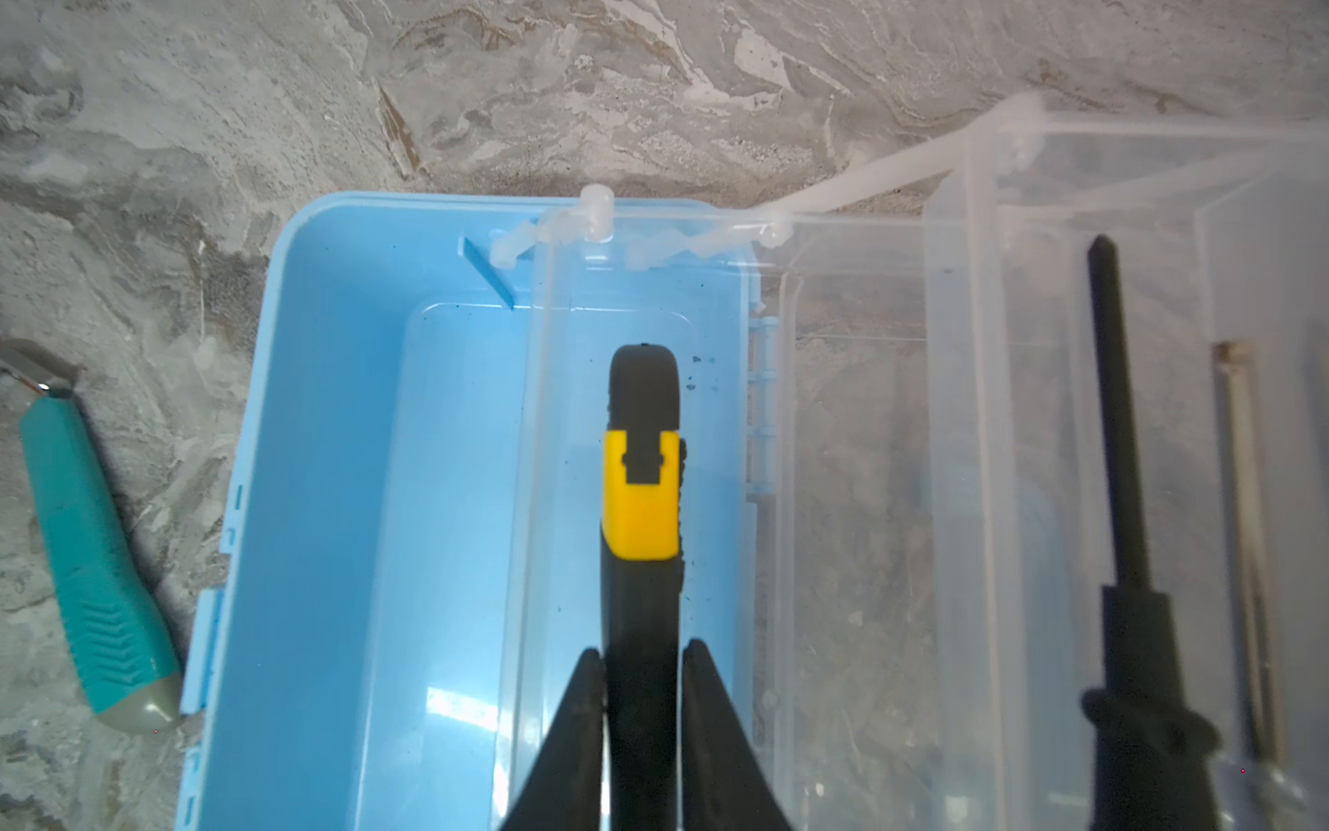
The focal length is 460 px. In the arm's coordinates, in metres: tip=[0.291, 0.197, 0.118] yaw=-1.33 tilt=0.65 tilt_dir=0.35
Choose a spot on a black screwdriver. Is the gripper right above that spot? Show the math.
Black screwdriver: pixel (1122, 468)
Where the gripper would land: (626, 672)
Offset right in the picture ≈ 0.094 m
Offset up in the picture ≈ 0.038 m
Picture right, in the arm's axes = (cos(yaw), sin(yaw)) = (cos(-1.33), sin(-1.33)) = (0.238, -0.971)
Picture up, in the arm's axes = (-sin(yaw), cos(yaw)) = (0.971, 0.238)
Move = offset right × picture right + offset up × picture up = 0.094 × (0.238, -0.971) + 0.038 × (0.971, 0.238) = (0.059, -0.082) m
Goal = tip + move = (0.291, 0.197) + (0.059, -0.082) = (0.350, 0.115) m
Length of the move = √(0.059² + (-0.082)²) = 0.101 m
Lined up (within 0.02 m)? 0.101 ≥ 0.02, so no
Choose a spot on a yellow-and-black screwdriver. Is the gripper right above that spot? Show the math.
Yellow-and-black screwdriver: pixel (641, 504)
Where the gripper would land: (626, 672)
Offset right in the picture ≈ 0.004 m
Offset up in the picture ≈ 0.032 m
Picture right, in the arm's axes = (cos(yaw), sin(yaw)) = (cos(-1.33), sin(-1.33)) = (0.238, -0.971)
Picture up, in the arm's axes = (-sin(yaw), cos(yaw)) = (0.971, 0.238)
Move = offset right × picture right + offset up × picture up = 0.004 × (0.238, -0.971) + 0.032 × (0.971, 0.238) = (0.032, 0.004) m
Goal = tip + move = (0.291, 0.197) + (0.032, 0.004) = (0.323, 0.201) m
Length of the move = √(0.032² + 0.004²) = 0.032 m
Lined up (within 0.02 m)? 0.032 ≥ 0.02, so no
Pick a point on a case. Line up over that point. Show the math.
Case: pixel (345, 504)
Where the gripper would land: (626, 672)
Offset right in the picture ≈ -0.114 m
Offset up in the picture ≈ 0.031 m
Picture right, in the arm's axes = (cos(yaw), sin(yaw)) = (cos(-1.33), sin(-1.33)) = (0.238, -0.971)
Picture up, in the arm's axes = (-sin(yaw), cos(yaw)) = (0.971, 0.238)
Move = offset right × picture right + offset up × picture up = -0.114 × (0.238, -0.971) + 0.031 × (0.971, 0.238) = (0.003, 0.118) m
Goal = tip + move = (0.291, 0.197) + (0.003, 0.118) = (0.294, 0.315) m
Length of the move = √(0.003² + 0.118²) = 0.118 m
Lined up already (within 0.02 m)? 0.118 ≥ 0.02, so no
